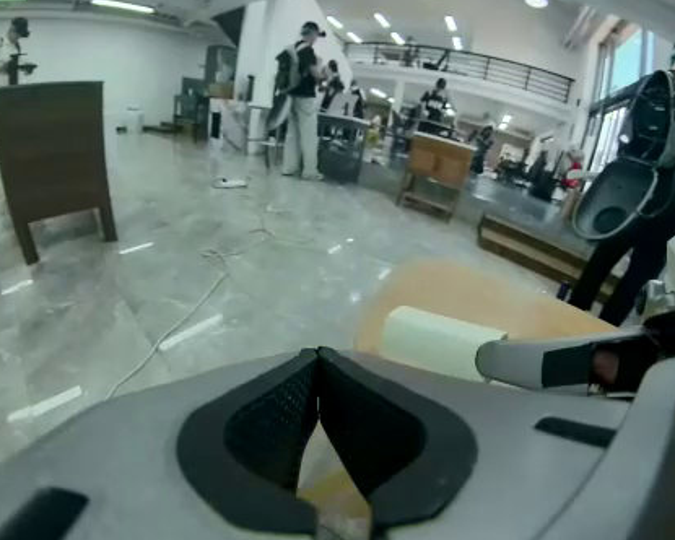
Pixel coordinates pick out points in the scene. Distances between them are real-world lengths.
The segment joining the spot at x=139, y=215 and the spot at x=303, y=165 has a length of 6.1 ft.
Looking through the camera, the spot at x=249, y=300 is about 3.0 ft away.
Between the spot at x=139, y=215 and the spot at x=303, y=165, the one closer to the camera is the spot at x=139, y=215.
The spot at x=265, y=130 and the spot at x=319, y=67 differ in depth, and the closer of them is the spot at x=319, y=67.
